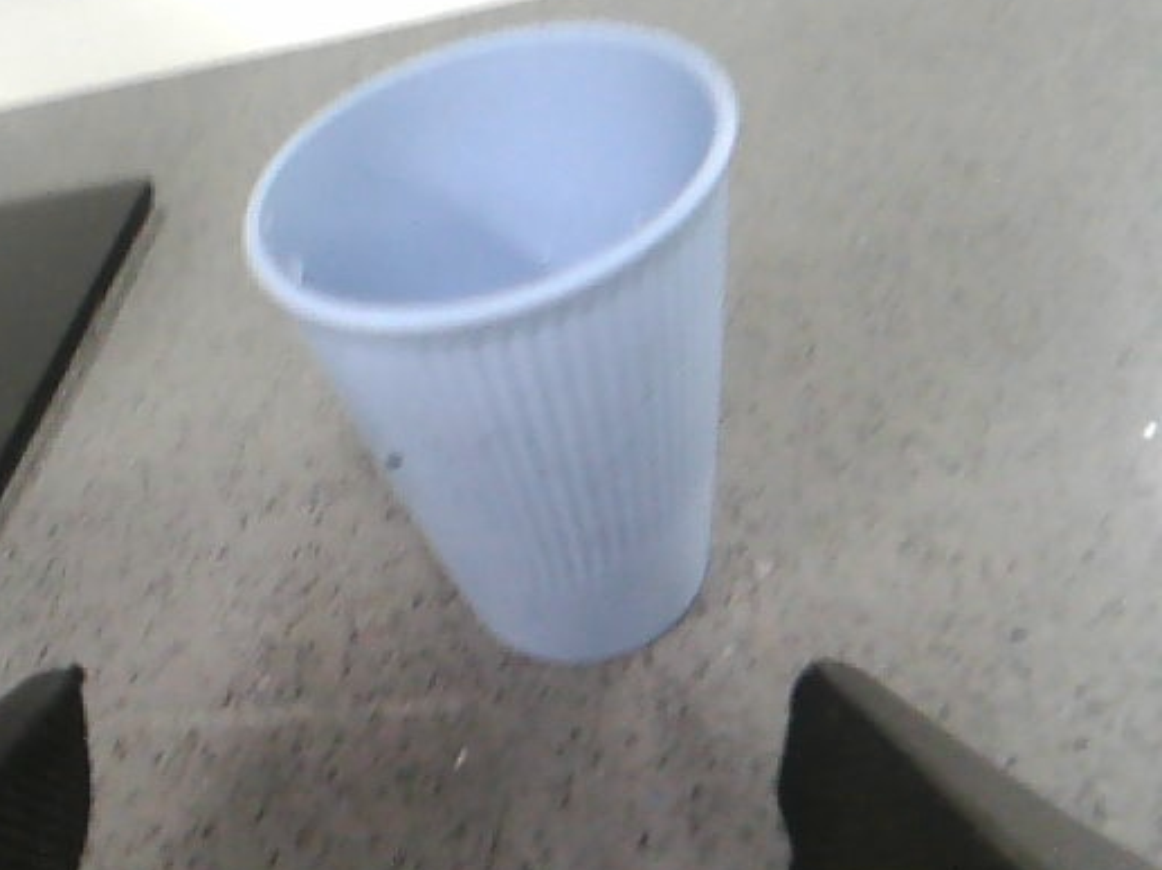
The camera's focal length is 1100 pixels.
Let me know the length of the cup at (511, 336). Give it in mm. About 115 mm.
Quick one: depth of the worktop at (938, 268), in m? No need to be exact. I'd estimate 0.29 m.
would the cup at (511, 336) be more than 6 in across No
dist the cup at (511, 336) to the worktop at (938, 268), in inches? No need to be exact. 7 in
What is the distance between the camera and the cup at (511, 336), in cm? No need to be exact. Somewhere near 16 cm.
